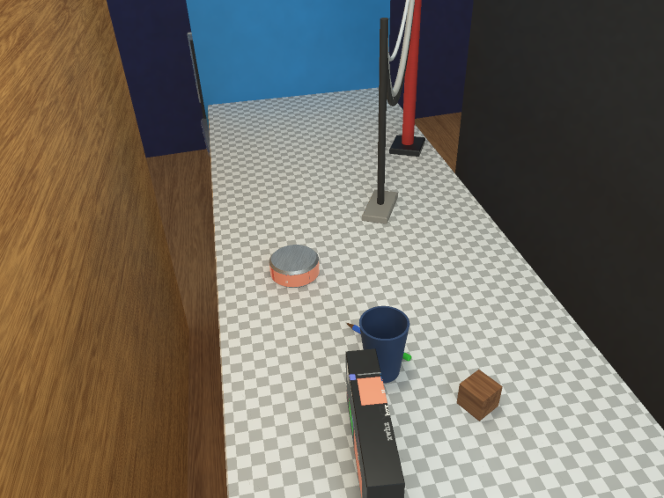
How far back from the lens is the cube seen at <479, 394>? 0.699 metres
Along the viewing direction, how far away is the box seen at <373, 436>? 0.592 metres
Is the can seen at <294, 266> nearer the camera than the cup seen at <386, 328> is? No
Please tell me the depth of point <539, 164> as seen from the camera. 1.411 metres
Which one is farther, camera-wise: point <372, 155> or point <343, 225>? Point <372, 155>
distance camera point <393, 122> 1.496 metres
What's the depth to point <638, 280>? 1.103 metres
